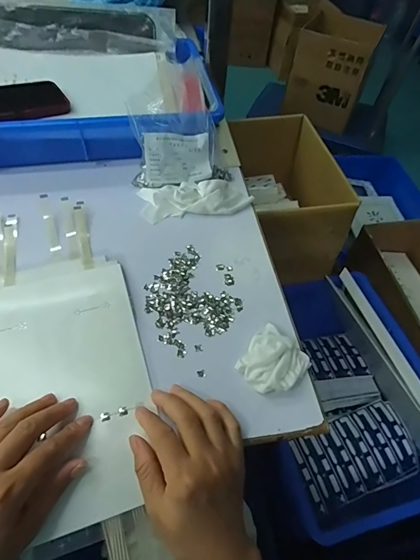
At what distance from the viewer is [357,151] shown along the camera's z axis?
164.1 centimetres

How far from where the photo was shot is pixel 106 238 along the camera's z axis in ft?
1.577

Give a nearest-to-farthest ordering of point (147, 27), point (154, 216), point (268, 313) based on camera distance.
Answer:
1. point (268, 313)
2. point (154, 216)
3. point (147, 27)

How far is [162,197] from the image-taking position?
52.3 cm

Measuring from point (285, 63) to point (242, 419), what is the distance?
230.4 centimetres

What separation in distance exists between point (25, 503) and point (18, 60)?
0.665 metres

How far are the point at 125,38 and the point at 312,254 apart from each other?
1.761ft

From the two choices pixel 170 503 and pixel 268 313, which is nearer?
pixel 170 503

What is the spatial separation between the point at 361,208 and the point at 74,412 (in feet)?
4.337

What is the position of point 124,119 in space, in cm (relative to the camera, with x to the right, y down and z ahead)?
(-12.1, -22.7, 52.1)

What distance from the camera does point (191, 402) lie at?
1.130 ft

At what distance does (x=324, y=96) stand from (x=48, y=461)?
1791 millimetres

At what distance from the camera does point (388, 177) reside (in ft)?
5.104

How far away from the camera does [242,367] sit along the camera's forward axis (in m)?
0.382

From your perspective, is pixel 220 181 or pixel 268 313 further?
pixel 220 181

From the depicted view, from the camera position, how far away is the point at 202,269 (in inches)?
18.40

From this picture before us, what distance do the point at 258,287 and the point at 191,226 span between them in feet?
0.434

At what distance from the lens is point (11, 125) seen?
499mm

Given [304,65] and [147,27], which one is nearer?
[147,27]

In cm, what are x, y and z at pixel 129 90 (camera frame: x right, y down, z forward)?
(-15.2, -35.6, 69.2)

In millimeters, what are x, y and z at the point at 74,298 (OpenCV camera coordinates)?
(-155, 22, 421)

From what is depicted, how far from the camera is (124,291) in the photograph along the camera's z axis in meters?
0.432

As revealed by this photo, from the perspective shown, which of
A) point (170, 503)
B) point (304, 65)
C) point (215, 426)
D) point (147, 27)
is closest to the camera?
point (170, 503)
